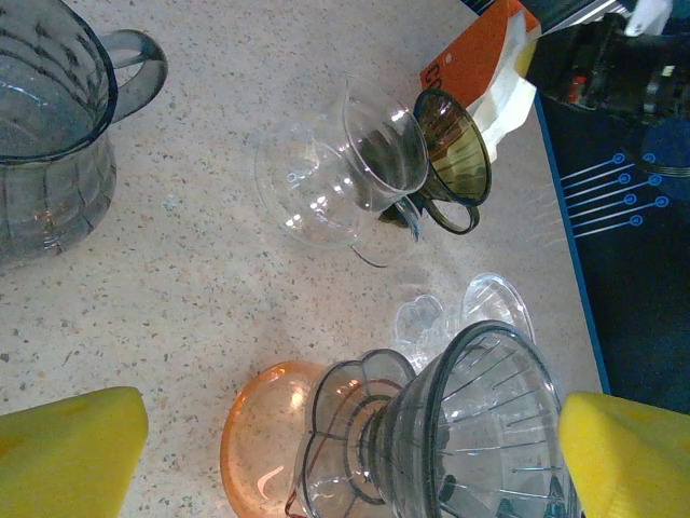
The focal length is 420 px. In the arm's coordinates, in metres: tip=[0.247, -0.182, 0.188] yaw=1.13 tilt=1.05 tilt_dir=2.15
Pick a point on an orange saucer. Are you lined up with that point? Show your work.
Orange saucer: pixel (264, 432)
Spot straight below the gripper: (121, 412)
Gap right in the image: about 0.087 m
Gap up in the image: about -0.010 m
Image right, in the arm's axes = (cos(yaw), sin(yaw)) = (cos(1.13), sin(1.13)) = (0.427, 0.904)
Image up, in the arm's axes = (-sin(yaw), cos(yaw)) = (-0.904, 0.427)
Move = gap right * image right + gap up * image up = 0.087 * (0.427, 0.904) + (-0.010) * (-0.904, 0.427) = (0.046, 0.074) m
Goal = tip + move = (0.247, -0.182) + (0.046, 0.074) = (0.293, -0.108) m
Distance to move = sqrt(0.046^2 + 0.074^2) = 0.087 m
Lined up (within 0.02 m)? 0.087 >= 0.02, so no
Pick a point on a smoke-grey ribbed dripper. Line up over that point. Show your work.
Smoke-grey ribbed dripper: pixel (474, 421)
Spot straight below the gripper: (121, 412)
Gap right in the image: about 0.123 m
Gap up in the image: about -0.002 m
Image right, in the arm's axes = (cos(yaw), sin(yaw)) = (cos(1.13), sin(1.13)) = (0.427, 0.904)
Image up, in the arm's axes = (-sin(yaw), cos(yaw)) = (-0.904, 0.427)
Move = gap right * image right + gap up * image up = 0.123 * (0.427, 0.904) + (-0.002) * (-0.904, 0.427) = (0.054, 0.110) m
Goal = tip + move = (0.247, -0.182) + (0.054, 0.110) = (0.301, -0.072) m
Distance to move = sqrt(0.054^2 + 0.110^2) = 0.123 m
Lined up already (within 0.02 m)? 0.123 >= 0.02, so no
